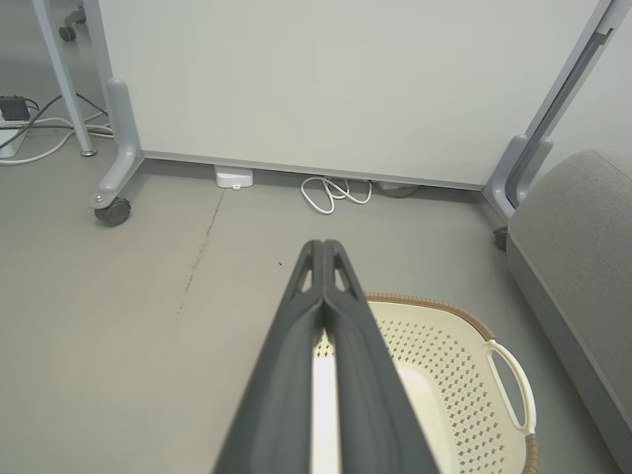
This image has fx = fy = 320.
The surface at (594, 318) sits 455 mm from the camera.
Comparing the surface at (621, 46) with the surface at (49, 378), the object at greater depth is the surface at (621, 46).
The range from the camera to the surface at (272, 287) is 641 mm.
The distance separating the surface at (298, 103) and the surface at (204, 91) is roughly 207 mm.
